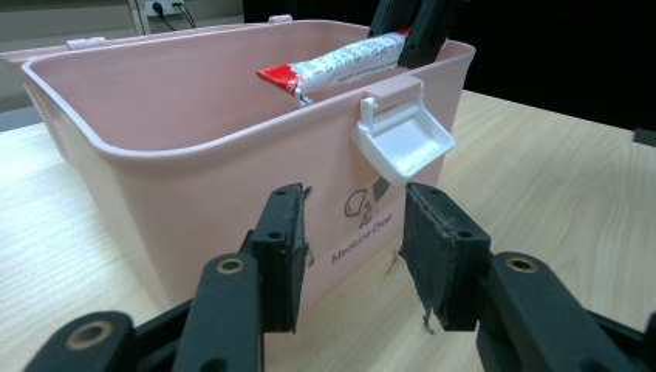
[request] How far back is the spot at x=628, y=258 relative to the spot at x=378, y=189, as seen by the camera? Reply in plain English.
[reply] Approximately 5.6 cm.
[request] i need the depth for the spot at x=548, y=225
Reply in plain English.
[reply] Around 26.9 cm.
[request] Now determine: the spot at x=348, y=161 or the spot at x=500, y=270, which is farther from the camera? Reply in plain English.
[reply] Farther: the spot at x=348, y=161
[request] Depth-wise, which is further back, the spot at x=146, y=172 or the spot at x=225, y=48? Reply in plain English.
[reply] That would be the spot at x=225, y=48.
